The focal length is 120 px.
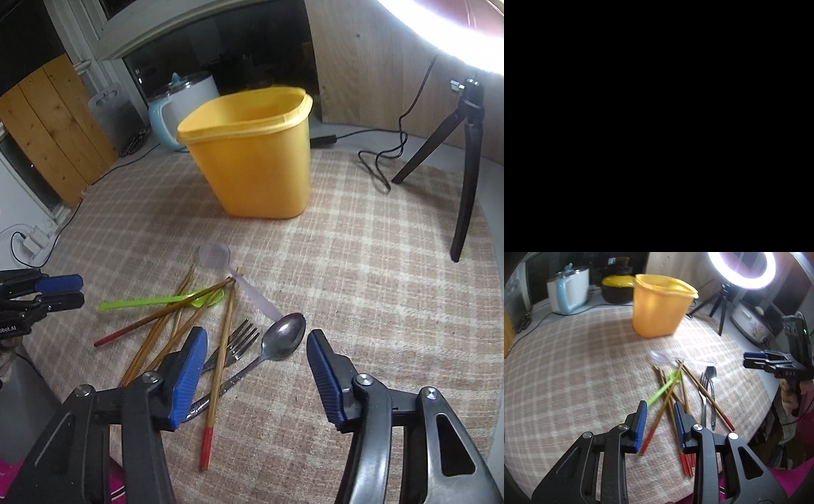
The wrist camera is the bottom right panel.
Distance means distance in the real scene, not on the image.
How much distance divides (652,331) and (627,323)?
0.091 metres

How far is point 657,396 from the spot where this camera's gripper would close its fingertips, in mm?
89

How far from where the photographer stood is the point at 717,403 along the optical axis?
9.81 inches

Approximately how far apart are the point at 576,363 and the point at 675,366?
222mm

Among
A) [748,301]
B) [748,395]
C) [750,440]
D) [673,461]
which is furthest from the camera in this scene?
[748,301]

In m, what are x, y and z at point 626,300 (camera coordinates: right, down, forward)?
(-0.122, -0.269, 0.364)

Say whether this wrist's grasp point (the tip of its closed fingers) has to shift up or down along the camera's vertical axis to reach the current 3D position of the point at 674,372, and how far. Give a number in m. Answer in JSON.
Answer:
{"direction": "up", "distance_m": 0.039}

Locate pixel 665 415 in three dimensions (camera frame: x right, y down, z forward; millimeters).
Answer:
(13, 74, 209)

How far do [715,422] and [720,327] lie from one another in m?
0.353

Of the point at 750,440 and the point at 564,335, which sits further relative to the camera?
the point at 564,335

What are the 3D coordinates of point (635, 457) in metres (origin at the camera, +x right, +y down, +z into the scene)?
(-0.039, 0.134, 0.158)

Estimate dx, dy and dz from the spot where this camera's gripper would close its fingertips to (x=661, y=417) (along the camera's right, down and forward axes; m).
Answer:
(0.005, 0.042, 0.074)

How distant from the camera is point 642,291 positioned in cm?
18.6

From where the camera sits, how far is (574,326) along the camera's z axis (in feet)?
0.865

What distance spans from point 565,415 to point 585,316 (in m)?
0.300

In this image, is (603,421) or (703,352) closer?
(603,421)

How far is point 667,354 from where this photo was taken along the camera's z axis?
286mm

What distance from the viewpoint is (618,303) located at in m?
0.364

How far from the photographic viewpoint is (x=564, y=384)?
7.23 inches

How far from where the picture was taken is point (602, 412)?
0.183 metres

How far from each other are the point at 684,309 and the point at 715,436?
272 millimetres

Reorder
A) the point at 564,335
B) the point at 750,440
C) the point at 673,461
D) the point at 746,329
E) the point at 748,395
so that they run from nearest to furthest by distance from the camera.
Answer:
the point at 673,461, the point at 750,440, the point at 564,335, the point at 748,395, the point at 746,329

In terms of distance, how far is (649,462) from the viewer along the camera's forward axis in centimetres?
15.8

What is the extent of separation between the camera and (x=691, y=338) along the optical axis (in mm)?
347

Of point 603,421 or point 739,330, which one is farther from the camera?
point 739,330

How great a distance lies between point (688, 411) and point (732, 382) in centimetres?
18.0

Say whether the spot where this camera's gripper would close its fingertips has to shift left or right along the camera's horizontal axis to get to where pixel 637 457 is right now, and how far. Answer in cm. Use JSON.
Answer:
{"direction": "left", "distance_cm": 3.4}
